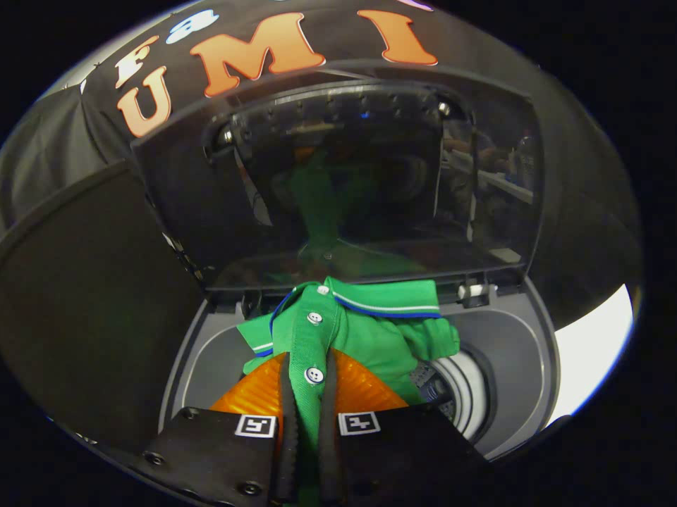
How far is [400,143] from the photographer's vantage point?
170 millimetres

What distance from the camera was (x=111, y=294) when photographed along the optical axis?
17.8 centimetres

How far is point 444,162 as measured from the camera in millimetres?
177

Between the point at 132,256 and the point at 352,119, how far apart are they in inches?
12.17

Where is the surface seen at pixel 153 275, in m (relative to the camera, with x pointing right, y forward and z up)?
(-0.254, 0.244, -0.033)

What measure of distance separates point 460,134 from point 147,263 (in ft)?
1.30

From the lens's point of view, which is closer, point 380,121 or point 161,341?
point 380,121

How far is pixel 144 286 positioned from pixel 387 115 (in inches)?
14.17

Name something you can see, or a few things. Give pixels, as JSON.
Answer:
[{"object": "green polo shirt", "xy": [372, 337]}, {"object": "washing machine", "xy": [507, 337]}, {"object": "grey top deck", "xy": [204, 352]}]

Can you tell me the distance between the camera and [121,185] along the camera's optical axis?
0.17 metres

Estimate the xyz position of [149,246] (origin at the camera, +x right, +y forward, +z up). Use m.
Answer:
(-0.250, 0.233, 0.014)

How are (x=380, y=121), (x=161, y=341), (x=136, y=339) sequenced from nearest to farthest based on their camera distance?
(x=380, y=121) < (x=136, y=339) < (x=161, y=341)

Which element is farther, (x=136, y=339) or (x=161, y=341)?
(x=161, y=341)

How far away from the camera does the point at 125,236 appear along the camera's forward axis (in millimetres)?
197

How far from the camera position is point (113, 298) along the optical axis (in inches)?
7.10

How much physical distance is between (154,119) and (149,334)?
0.89m

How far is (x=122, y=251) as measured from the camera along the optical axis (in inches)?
7.64

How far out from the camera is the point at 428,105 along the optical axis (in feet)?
0.46
